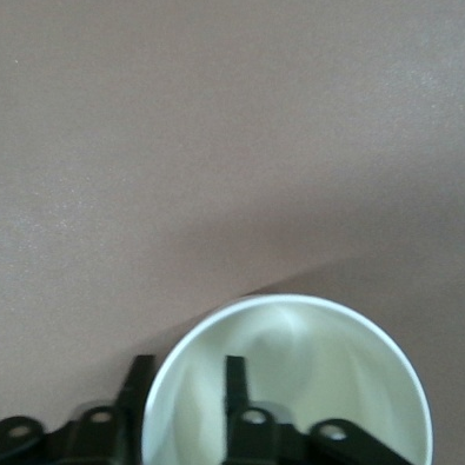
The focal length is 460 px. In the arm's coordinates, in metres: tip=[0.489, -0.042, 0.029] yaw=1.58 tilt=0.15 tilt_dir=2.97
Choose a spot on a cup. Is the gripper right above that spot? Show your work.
Cup: pixel (321, 361)
Going straight down, the gripper lands at: (189, 388)
Error right in the image ≈ 0.053 m
Error up in the image ≈ 0.009 m
Image right, in the arm's axes = (cos(yaw), sin(yaw)) = (cos(1.58), sin(1.58)) = (-0.009, 1.000)
Image up, in the arm's axes = (-sin(yaw), cos(yaw)) = (-1.000, -0.009)
Move = error right × image right + error up × image up = 0.053 × (-0.009, 1.000) + 0.009 × (-1.000, -0.009) = (-0.009, 0.053) m
New position = tip + move = (0.489, -0.042) + (-0.009, 0.053) = (0.480, 0.011) m
Length of the move = √((-0.009)² + 0.053²) = 0.054 m
Lined up (within 0.02 m)? 0.054 ≥ 0.02, so no
